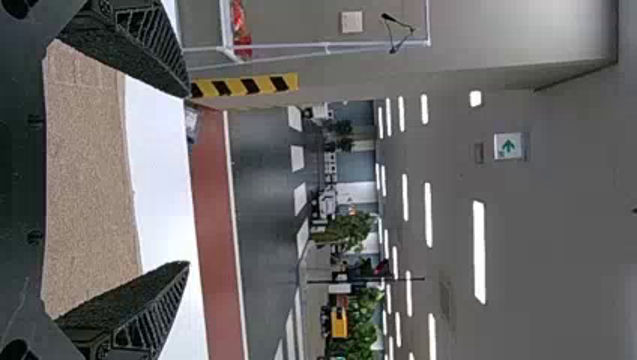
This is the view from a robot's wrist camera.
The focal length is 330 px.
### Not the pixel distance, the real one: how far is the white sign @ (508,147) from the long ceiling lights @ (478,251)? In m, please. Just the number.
1.70

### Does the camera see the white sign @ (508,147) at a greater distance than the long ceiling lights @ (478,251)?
No.

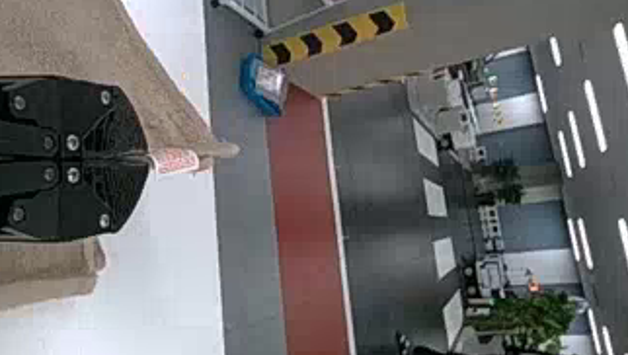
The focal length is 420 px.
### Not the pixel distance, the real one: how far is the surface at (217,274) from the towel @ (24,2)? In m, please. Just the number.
0.30

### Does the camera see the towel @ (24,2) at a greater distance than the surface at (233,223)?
No.

